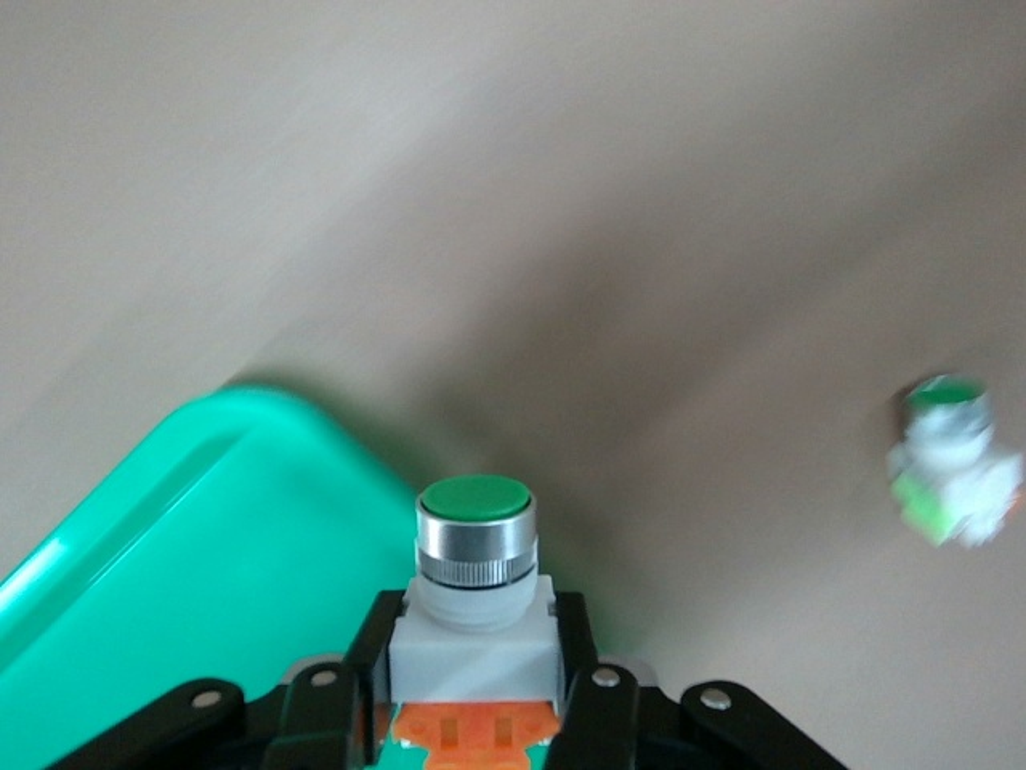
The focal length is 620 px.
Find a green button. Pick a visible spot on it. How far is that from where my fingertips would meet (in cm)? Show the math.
Where the fingertips would meet: at (479, 626), depth ≈ 16.4 cm
Green button: at (460, 498), depth ≈ 14.9 cm
Ahead = object depth - fingertip depth = 14.9 - 16.4 = -1.5 cm
Right of the fingertips ≈ -0.3 cm
Down from the fingertips ≈ -3.7 cm
Distance = sqrt(ahead^2 + right^2 + down^2) = sqrt((-1.5)^2 + (-0.3)^2 + (-3.7)^2) = 4.0 cm
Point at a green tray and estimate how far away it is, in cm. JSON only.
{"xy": [233, 552], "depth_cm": 26.8}
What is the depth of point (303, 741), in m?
0.091
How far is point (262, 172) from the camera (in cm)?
21.7
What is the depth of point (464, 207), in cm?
22.8
